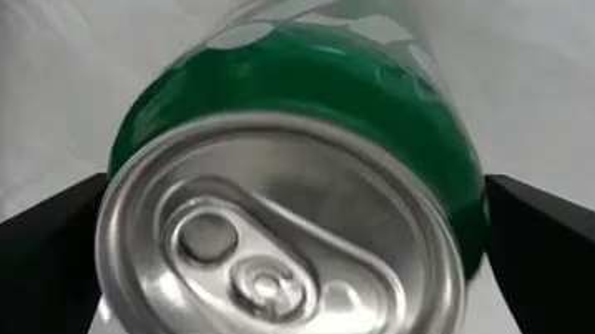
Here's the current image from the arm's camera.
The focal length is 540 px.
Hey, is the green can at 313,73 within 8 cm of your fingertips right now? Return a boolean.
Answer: True
